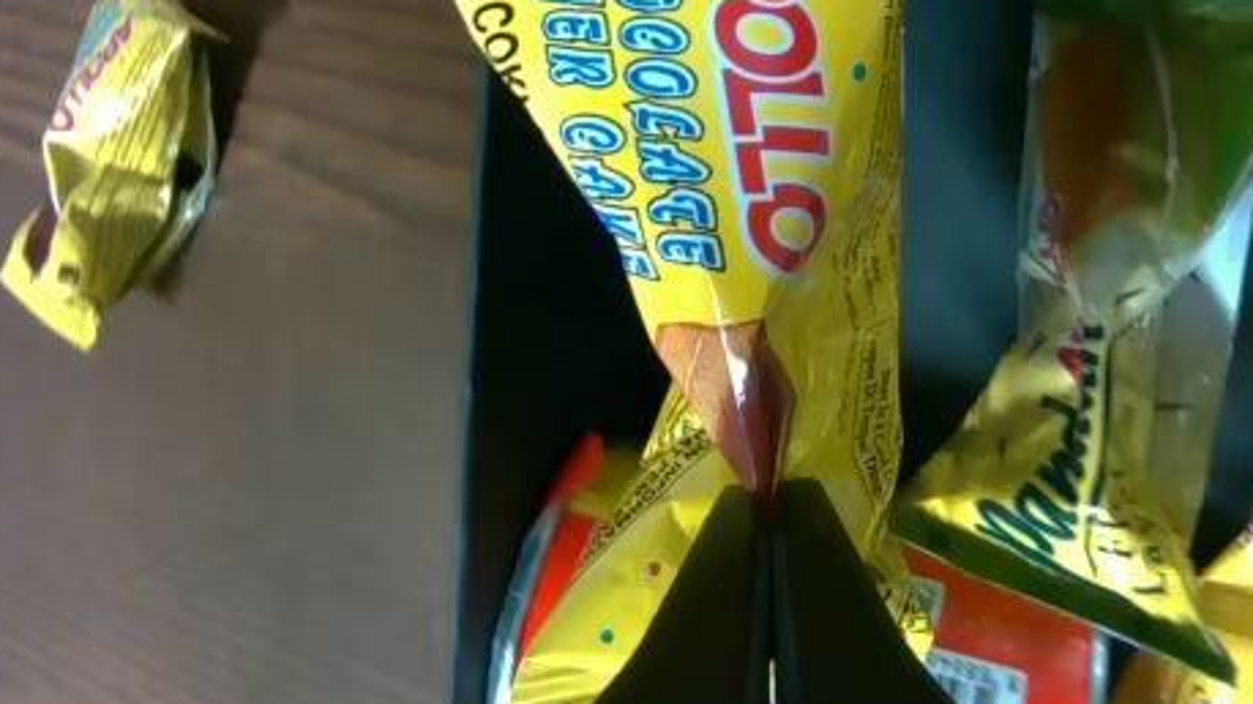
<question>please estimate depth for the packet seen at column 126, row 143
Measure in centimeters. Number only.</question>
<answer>24.9</answer>
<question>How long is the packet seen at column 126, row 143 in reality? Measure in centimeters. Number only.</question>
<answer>10.5</answer>
